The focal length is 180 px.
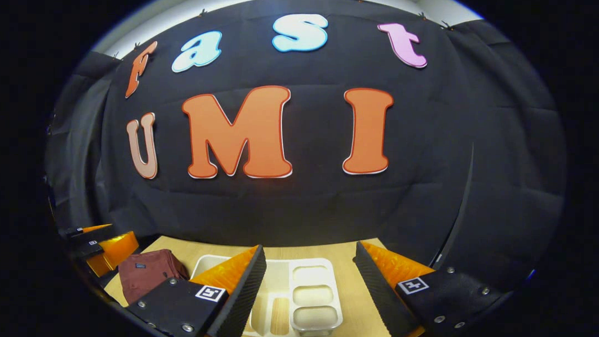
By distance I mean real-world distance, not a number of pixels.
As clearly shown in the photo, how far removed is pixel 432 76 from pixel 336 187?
0.620 meters

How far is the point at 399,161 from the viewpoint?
53.0 cm

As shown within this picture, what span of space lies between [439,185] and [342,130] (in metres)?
0.478

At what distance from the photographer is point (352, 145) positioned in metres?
0.506

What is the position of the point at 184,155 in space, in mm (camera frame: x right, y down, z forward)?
(-385, -52, 506)

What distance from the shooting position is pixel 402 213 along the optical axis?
1.919 feet

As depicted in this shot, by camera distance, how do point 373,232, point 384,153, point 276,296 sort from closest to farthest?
point 276,296 → point 384,153 → point 373,232

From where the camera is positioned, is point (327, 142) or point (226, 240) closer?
point (327, 142)

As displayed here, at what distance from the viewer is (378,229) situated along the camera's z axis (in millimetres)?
630

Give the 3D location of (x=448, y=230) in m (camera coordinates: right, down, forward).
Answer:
(0.723, 0.336, 0.579)

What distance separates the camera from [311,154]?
514 mm

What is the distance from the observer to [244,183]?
541mm

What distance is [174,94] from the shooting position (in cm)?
44.2

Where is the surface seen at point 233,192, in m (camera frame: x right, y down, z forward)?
(-0.219, 0.089, 0.554)

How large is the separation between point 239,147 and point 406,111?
547 millimetres

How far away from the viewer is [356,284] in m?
0.422

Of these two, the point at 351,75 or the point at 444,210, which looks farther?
the point at 444,210

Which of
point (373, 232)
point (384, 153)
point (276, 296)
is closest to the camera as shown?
point (276, 296)

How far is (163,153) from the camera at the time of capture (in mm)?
501

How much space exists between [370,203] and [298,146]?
337 mm

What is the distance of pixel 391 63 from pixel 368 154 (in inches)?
14.91

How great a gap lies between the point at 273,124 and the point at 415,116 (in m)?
0.467
